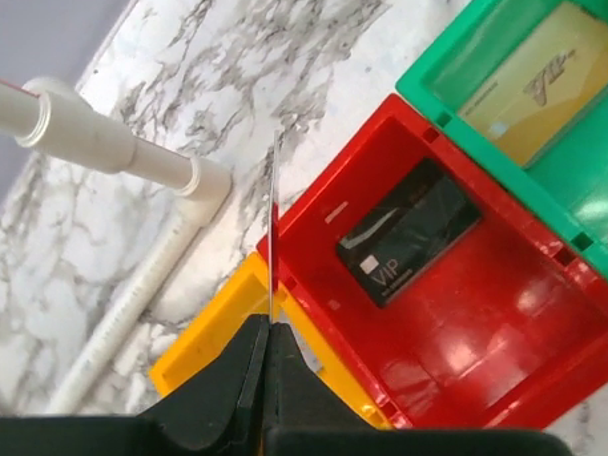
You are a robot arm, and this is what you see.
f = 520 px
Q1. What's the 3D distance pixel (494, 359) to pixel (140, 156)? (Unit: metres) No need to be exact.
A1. 0.26 metres

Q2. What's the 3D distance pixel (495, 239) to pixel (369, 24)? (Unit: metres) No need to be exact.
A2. 0.18 metres

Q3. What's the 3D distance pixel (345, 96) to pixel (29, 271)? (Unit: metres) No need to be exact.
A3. 0.39 metres

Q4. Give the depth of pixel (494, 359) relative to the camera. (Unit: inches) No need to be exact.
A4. 12 inches

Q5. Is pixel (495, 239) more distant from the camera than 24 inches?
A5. No

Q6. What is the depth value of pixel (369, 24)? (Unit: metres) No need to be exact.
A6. 0.39 metres

